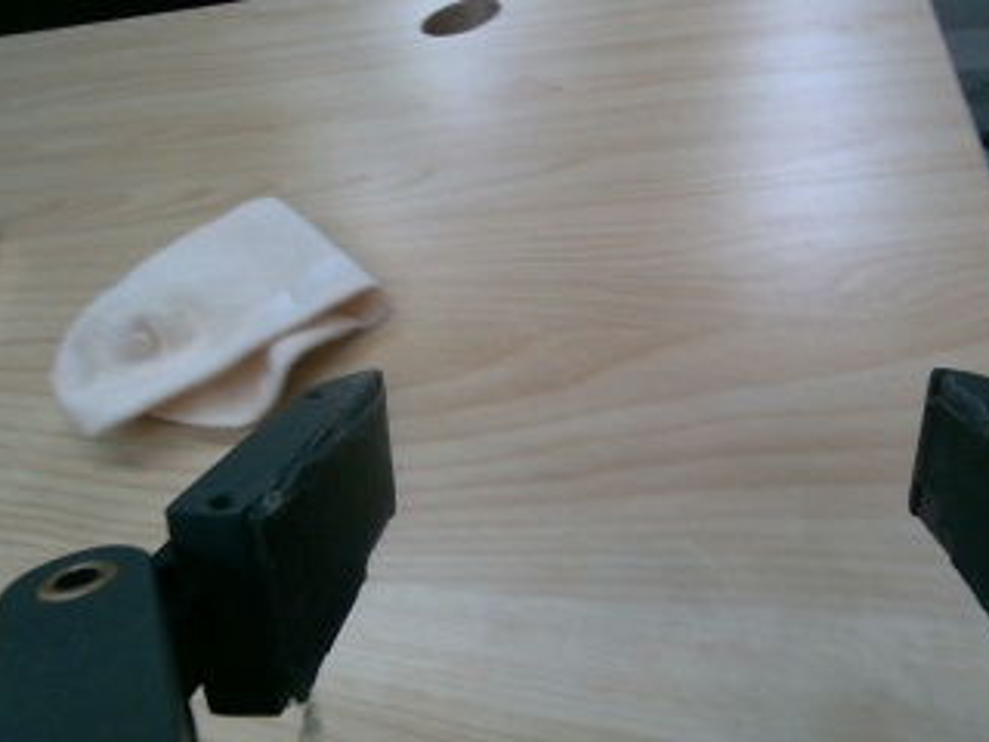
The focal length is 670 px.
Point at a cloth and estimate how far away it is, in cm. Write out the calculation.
Pixel: (186, 341)
Edges: (88, 431), (323, 239)
Apparent size = sqrt((323 - 88)^2 + (431 - 239)^2) = 303 px
Physical size: about 9.5 cm
Distance = focal length * physical size / apparent size = 670 * 9.5 / 303 = 21.0 cm
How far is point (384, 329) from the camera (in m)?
0.233
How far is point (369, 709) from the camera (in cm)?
15.1
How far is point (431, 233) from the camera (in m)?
0.265
